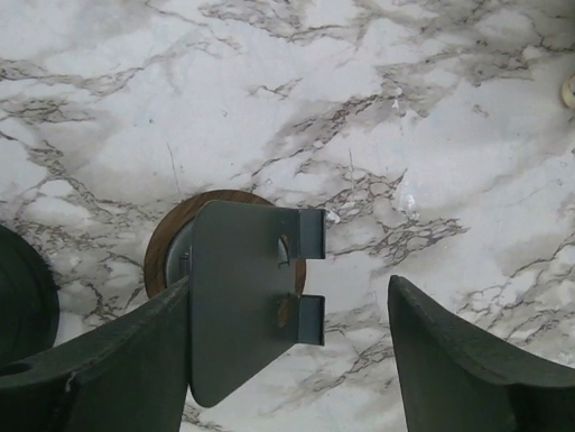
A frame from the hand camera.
Operator: Going by depth from the camera, is point 177,413 the nearer one relative to point 574,352? True or false?
Robot: True
Operator: At what distance from the camera does point 39,102 appear? Reply in plain English.
Robot: Estimated at 264mm.
Operator: Q: distance between point 566,238 and point 379,217? Reply in plain English.
Robot: 141mm
Operator: Taking 100mm as the threshold, is point 158,113 beyond it from the camera? True or false?
Robot: True
Operator: What's the depth to point 566,238? Reply in plain English.
Robot: 298mm.
Operator: What's the distance to point 313,33 from the camera position? Reply in plain English.
Robot: Roughly 287mm.
Operator: Report the depth value at point 379,217. Reply in plain English.
Robot: The depth is 283mm.
Operator: How far do you reckon point 177,413 is from point 39,102? Reply in plain English.
Robot: About 218mm.
